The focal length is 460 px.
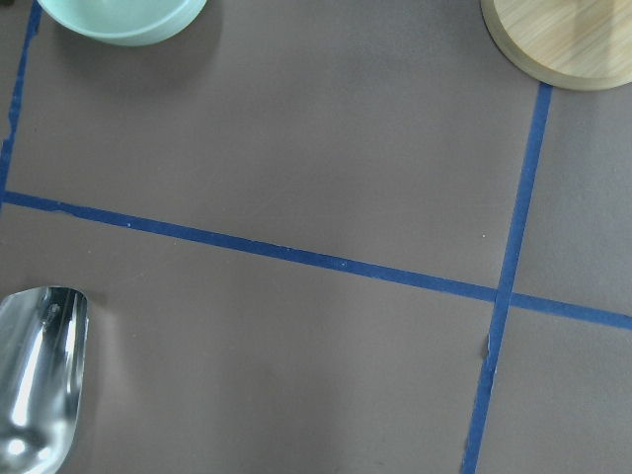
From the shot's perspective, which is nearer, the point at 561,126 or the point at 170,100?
the point at 561,126

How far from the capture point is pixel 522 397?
0.331 m

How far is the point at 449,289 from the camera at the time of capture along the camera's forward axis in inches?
13.24

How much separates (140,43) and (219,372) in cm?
24.9

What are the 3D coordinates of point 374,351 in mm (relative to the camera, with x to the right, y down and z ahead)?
(43, 86, 340)

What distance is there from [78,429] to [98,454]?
0.026 m

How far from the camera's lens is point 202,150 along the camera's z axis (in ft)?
1.160

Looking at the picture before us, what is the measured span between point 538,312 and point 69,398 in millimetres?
359

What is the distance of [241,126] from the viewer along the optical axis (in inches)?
13.83

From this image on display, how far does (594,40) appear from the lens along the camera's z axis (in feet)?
1.039

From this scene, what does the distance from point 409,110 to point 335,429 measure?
0.245m

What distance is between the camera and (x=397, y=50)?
342 mm

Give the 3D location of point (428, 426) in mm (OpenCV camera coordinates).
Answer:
(82, 140, 336)

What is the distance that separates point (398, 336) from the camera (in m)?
0.339

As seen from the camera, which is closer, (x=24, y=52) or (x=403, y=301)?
(x=403, y=301)

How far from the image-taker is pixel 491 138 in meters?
0.335

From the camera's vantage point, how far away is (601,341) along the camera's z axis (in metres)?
0.327

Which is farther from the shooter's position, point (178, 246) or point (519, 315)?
point (178, 246)

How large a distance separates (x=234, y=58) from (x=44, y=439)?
0.324 meters

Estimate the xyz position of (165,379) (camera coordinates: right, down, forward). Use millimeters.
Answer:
(-118, 112, 354)

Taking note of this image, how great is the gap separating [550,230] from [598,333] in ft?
0.266
